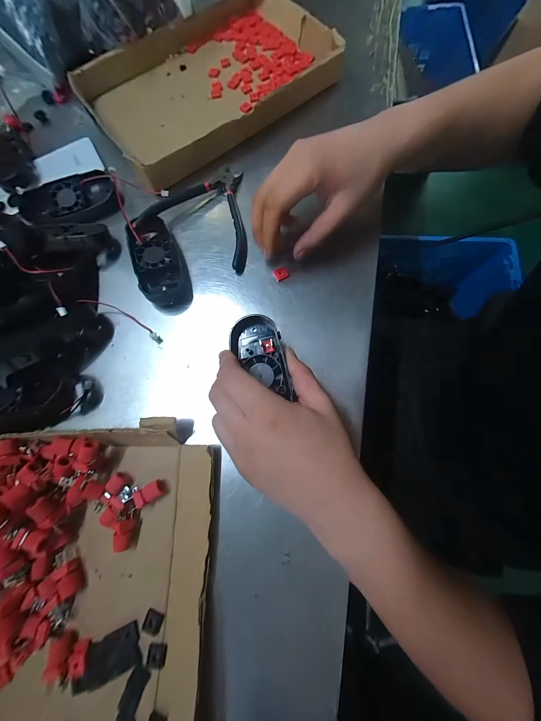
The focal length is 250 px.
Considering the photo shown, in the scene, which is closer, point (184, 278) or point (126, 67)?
point (184, 278)

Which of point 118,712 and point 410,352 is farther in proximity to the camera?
point 410,352

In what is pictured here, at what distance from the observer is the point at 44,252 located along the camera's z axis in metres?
0.265

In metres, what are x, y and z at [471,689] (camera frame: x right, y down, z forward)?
(0.152, 0.249, 0.187)

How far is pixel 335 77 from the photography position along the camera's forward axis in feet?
1.117

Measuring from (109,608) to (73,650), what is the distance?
0.110ft

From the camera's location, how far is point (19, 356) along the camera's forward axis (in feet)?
0.744

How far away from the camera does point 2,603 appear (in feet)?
0.635

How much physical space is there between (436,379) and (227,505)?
1.782ft

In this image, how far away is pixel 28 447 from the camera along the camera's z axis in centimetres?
22.8

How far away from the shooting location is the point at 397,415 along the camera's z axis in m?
0.501

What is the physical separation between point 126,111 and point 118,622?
59.1 centimetres

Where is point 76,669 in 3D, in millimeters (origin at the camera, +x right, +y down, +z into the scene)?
(-150, 239, 192)

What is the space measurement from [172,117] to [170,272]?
0.873 feet

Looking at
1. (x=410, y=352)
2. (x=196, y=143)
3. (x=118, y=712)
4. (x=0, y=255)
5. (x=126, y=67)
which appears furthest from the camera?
(x=410, y=352)

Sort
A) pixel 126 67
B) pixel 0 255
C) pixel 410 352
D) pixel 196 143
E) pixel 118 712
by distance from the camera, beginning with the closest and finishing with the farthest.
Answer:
1. pixel 118 712
2. pixel 0 255
3. pixel 196 143
4. pixel 126 67
5. pixel 410 352

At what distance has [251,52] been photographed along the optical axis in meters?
0.370

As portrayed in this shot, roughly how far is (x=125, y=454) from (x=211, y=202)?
30.3cm

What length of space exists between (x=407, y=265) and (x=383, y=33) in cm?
68.1

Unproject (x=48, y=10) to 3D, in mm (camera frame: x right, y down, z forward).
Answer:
(-308, -485, 342)

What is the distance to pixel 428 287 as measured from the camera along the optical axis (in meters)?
1.016

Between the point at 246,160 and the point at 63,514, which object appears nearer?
the point at 63,514

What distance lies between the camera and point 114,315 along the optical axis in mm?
280
